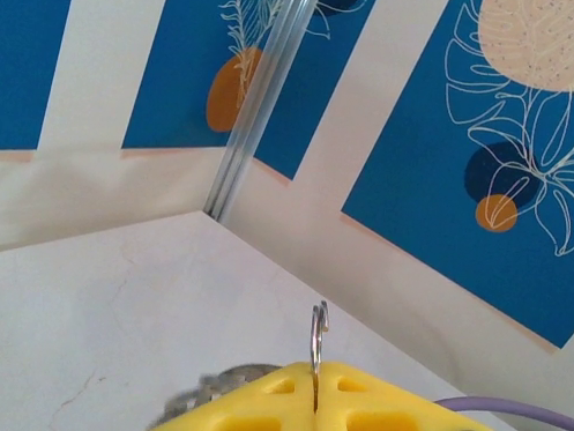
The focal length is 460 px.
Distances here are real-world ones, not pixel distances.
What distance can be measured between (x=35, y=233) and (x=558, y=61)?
2.519ft

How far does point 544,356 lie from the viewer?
0.691m

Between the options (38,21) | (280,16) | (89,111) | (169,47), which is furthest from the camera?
(280,16)

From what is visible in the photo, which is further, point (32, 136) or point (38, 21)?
point (32, 136)

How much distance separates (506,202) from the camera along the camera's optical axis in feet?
2.264

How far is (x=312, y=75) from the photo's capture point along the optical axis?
2.687 feet

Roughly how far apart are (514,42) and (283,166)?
439mm

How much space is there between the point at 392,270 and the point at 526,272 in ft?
0.708

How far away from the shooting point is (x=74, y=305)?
53.5 cm

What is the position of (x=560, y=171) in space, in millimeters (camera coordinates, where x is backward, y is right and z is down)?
(-649, 405, -65)

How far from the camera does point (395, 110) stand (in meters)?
0.756

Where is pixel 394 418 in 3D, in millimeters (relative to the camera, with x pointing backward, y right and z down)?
(-70, 17, 32)

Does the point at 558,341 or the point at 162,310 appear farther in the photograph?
the point at 558,341

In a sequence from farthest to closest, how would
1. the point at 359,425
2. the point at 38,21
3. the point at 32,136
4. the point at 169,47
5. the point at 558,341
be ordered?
the point at 558,341
the point at 169,47
the point at 32,136
the point at 38,21
the point at 359,425

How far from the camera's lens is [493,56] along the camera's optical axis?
0.672m

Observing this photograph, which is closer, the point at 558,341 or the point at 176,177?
the point at 558,341

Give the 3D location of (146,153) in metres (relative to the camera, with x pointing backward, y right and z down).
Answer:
(-0.711, -0.216, -0.096)

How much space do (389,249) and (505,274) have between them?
19.2cm

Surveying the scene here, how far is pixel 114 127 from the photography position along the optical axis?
63.4 cm

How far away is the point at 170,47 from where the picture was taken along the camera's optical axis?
63.8cm

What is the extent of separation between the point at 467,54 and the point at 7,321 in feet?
2.310

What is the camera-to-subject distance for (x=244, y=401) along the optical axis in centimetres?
7.4

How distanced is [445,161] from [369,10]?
0.283m
